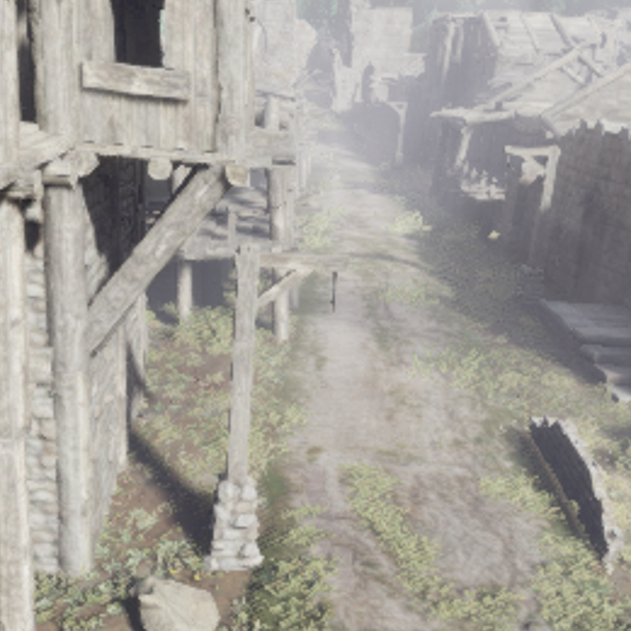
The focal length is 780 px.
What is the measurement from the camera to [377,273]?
26.2 m

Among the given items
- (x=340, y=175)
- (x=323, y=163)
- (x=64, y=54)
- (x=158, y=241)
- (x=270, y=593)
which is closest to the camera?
(x=64, y=54)

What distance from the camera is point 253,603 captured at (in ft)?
36.1

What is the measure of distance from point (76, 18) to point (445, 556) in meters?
9.16

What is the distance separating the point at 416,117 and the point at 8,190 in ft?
191

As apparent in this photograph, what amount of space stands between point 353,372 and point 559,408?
444cm

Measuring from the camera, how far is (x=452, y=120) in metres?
41.1

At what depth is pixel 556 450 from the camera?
48.3ft

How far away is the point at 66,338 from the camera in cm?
1009

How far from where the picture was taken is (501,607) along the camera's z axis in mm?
11125

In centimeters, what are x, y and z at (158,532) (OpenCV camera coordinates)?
(-252, 342, 1219)

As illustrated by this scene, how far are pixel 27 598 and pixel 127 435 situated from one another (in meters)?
5.82

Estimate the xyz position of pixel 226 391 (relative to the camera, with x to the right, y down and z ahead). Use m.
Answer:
(-1.98, 1.64, 16.76)

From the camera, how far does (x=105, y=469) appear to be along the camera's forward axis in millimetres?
12279

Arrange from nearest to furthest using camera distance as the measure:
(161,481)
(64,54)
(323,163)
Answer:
1. (64,54)
2. (161,481)
3. (323,163)

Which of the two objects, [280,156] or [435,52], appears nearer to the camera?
[280,156]

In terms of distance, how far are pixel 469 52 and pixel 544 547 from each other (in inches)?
1975

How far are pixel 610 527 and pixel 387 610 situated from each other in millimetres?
4056

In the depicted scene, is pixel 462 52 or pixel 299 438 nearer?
pixel 299 438

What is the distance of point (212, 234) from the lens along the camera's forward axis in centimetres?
2004

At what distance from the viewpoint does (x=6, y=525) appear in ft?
27.3

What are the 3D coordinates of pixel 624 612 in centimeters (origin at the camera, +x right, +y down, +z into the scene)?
(427, 415, 1148)

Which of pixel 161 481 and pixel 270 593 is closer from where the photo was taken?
pixel 270 593
